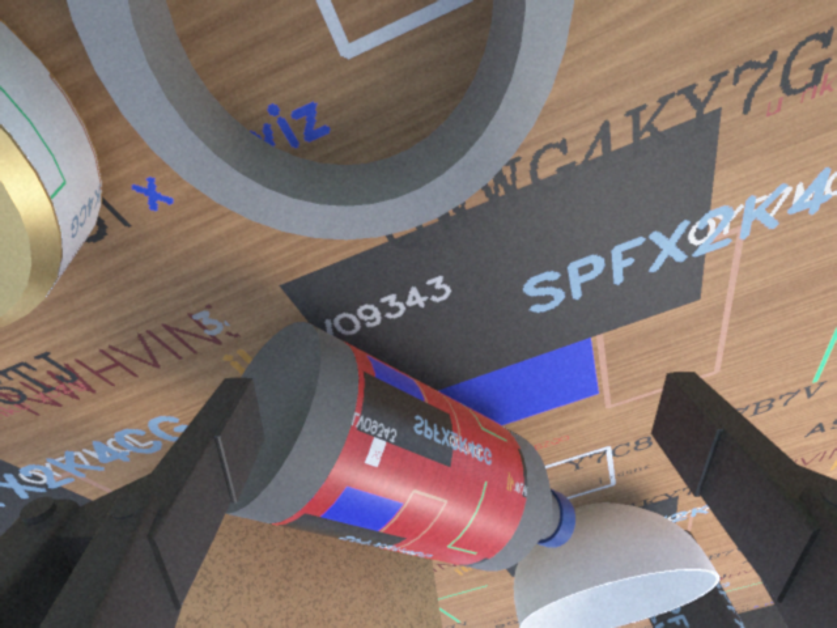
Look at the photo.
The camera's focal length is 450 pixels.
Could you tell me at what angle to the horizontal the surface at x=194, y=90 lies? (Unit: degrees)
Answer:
roughly 90 deg
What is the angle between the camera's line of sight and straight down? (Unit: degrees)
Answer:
roughly 44 deg
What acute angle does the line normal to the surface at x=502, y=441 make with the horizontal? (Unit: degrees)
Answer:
roughly 5 deg
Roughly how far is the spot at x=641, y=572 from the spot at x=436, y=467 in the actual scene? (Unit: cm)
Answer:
roughly 19 centimeters
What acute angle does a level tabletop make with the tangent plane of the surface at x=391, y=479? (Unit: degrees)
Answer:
roughly 41 deg
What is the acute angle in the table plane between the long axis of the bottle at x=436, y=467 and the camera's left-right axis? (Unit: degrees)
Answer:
roughly 45 deg
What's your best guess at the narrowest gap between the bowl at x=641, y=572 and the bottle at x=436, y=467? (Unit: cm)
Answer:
roughly 5 centimeters
